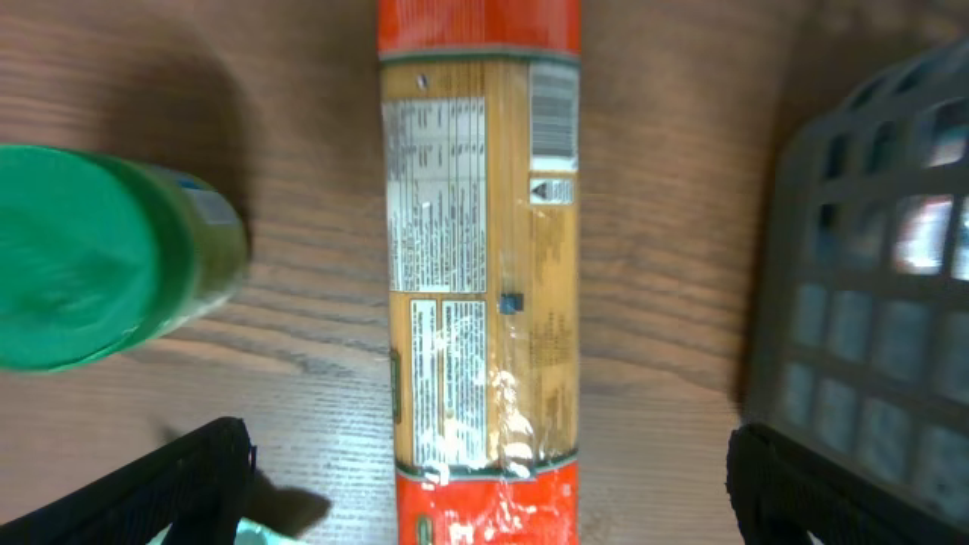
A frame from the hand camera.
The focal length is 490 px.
Does the TCP fall short of the green-lidded jar at 123,235 after 200 millimeters along its heading? (Y/N)
=> N.
Is the green-lidded jar at 123,235 sitting left or right of the fingertips? Reply in plain English.
=> Left for the green-lidded jar at 123,235.
In image space from the wrist cam, does the gripper go up or down toward the green-lidded jar at 123,235? Reply in plain English.
=> Head up to aim at the green-lidded jar at 123,235.
